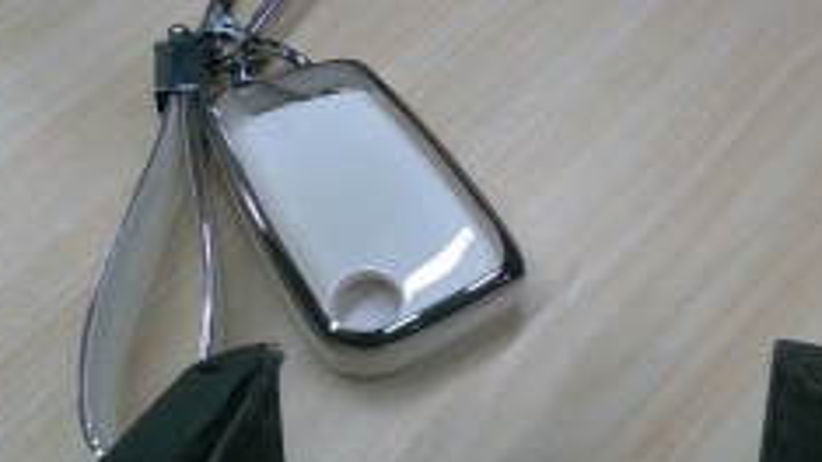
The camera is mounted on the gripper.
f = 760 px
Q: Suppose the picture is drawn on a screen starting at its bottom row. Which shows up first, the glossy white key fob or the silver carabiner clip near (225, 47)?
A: the glossy white key fob
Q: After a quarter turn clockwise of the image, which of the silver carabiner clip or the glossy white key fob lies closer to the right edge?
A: the silver carabiner clip
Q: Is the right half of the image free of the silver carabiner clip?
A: yes
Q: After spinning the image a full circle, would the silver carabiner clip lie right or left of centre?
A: left
